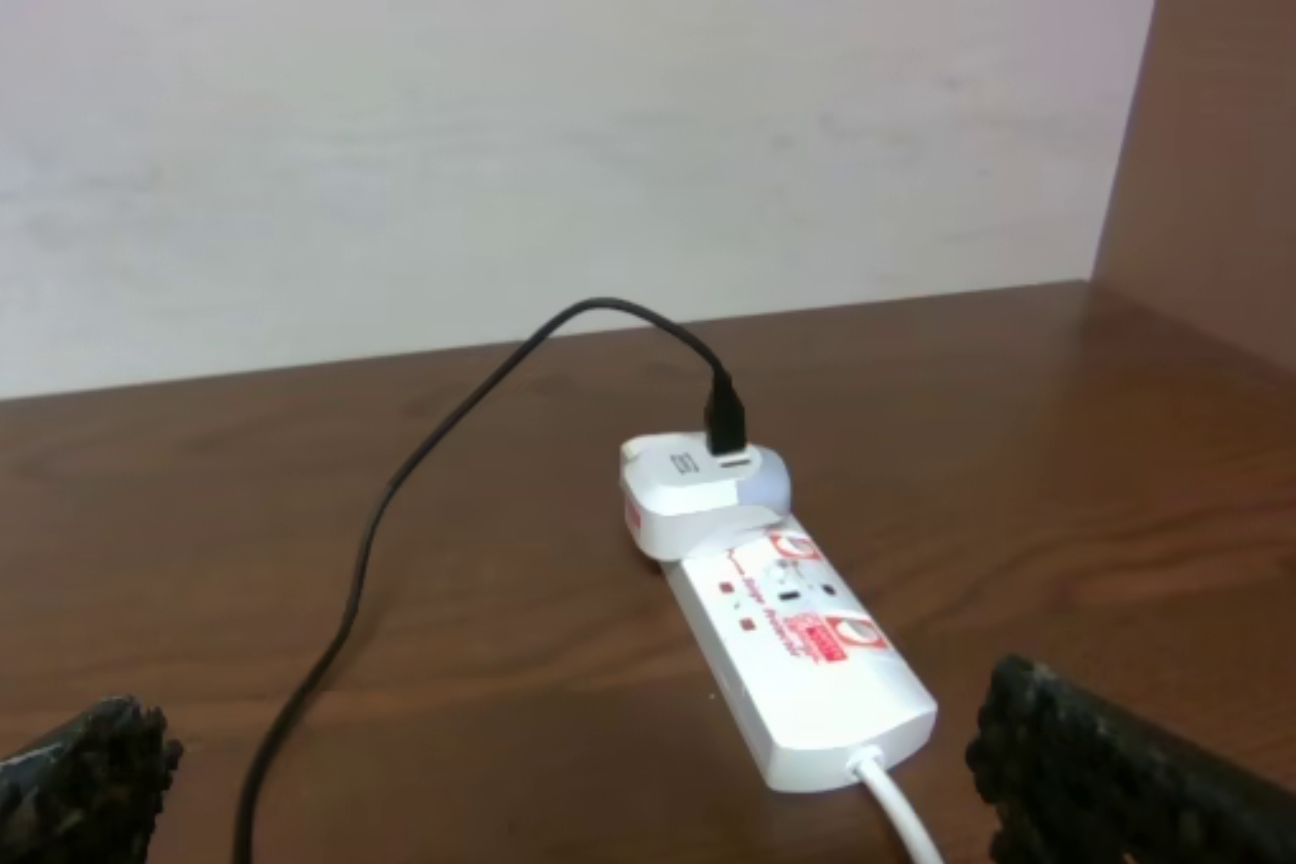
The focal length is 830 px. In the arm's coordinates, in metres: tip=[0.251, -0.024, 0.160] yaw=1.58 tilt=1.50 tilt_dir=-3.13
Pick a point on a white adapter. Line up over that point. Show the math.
White adapter: pixel (682, 484)
Where the gripper would land: below the image
Offset right in the image ≈ 0.052 m
Offset up in the image ≈ 0.230 m
Image right, in the arm's axes = (cos(yaw), sin(yaw)) = (cos(1.58), sin(1.58)) = (-0.009, 1.000)
Image up, in the arm's axes = (-sin(yaw), cos(yaw)) = (-1.000, -0.009)
Move = offset right · image right + offset up · image up = 0.052 · (-0.009, 1.000) + 0.230 · (-1.000, -0.009) = (-0.230, 0.050) m
New position = tip + move = (0.251, -0.024) + (-0.230, 0.050) = (0.021, 0.026) m
Distance to move = √((-0.230)² + 0.050²) = 0.235 m
Lined up to begin with (within 0.02 m)? 0.235 ≥ 0.02, so no
